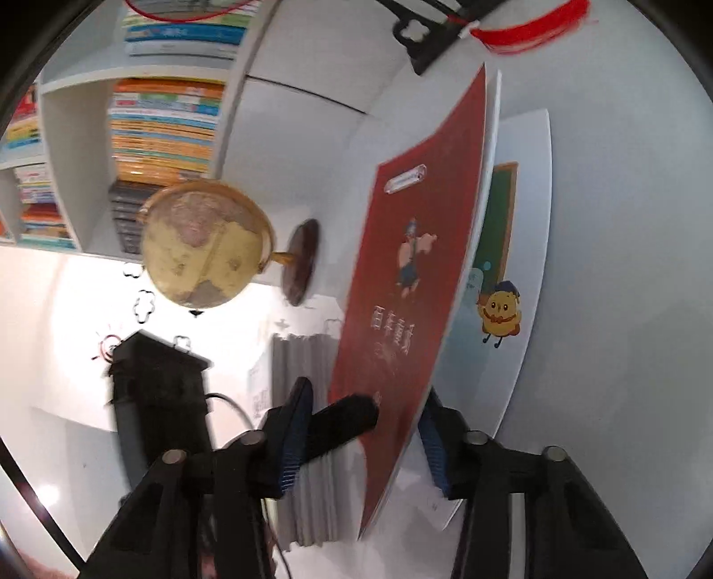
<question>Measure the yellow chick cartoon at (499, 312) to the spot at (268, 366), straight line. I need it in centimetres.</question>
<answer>It comes to 22.6 cm.</answer>
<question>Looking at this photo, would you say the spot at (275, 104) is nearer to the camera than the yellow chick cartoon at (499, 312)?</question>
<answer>no</answer>
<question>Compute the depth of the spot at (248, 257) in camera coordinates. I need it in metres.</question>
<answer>About 0.329 m from the camera.</answer>
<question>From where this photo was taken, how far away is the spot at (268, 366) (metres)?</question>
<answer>Its depth is about 0.266 m.</answer>
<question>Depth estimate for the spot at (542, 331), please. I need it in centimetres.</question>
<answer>Looks like 9.3 cm.</answer>
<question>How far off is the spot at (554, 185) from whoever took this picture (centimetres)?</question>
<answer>Its depth is about 8.8 cm.</answer>
